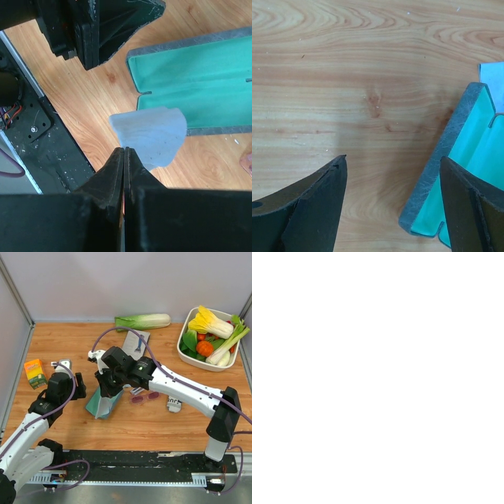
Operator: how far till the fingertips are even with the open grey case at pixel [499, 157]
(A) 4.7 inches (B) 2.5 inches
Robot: (B) 2.5 inches
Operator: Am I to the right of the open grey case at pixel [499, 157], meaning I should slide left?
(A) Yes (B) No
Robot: (B) No
